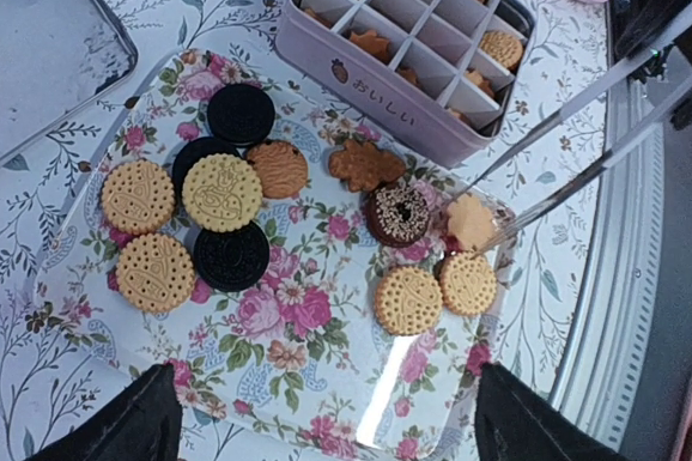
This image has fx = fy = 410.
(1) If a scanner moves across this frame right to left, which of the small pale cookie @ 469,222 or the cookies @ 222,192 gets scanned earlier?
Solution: the small pale cookie
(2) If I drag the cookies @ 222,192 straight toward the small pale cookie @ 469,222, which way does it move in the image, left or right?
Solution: right
